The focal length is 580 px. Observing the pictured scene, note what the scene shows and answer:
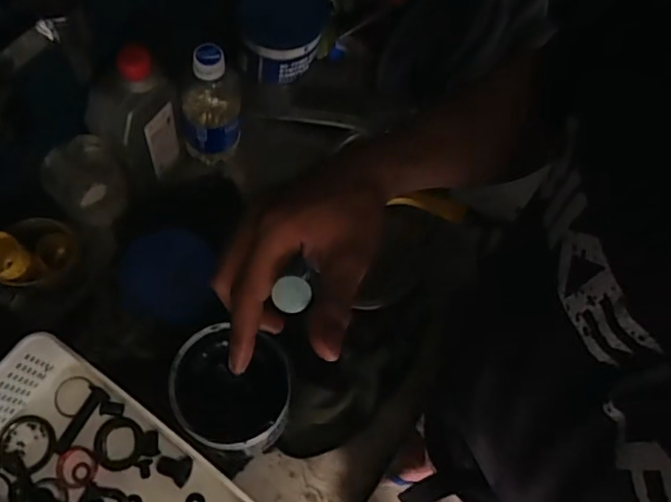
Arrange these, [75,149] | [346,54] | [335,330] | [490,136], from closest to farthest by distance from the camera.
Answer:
1. [335,330]
2. [490,136]
3. [75,149]
4. [346,54]

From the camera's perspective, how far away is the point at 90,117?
20.96 inches

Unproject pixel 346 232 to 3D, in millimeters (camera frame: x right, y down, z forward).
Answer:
(6, -11, 353)

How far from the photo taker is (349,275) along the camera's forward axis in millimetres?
350

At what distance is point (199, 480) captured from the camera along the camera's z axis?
0.512 m

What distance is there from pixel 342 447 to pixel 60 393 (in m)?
0.272

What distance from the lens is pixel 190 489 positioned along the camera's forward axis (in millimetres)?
510

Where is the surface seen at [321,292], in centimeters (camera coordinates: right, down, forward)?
(-0.9, 2.4, 34.0)

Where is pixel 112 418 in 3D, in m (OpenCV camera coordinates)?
(-0.205, 0.154, 0.525)

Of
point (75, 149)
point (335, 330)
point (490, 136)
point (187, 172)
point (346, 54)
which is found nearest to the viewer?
point (335, 330)

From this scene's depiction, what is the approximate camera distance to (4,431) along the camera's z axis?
0.511 meters

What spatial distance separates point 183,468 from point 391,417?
0.200 metres

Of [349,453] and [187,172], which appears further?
[187,172]

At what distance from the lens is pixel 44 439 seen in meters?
0.520

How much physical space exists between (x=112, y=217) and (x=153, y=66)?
6.73 inches

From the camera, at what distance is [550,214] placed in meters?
0.336

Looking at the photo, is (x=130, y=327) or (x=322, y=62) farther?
(x=322, y=62)

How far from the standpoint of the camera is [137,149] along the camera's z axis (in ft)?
1.875

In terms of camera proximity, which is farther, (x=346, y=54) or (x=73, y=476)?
(x=346, y=54)

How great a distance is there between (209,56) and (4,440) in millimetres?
398

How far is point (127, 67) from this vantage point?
490 millimetres

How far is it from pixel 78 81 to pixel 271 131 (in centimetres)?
25.6

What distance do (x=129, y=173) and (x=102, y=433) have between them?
25.2cm
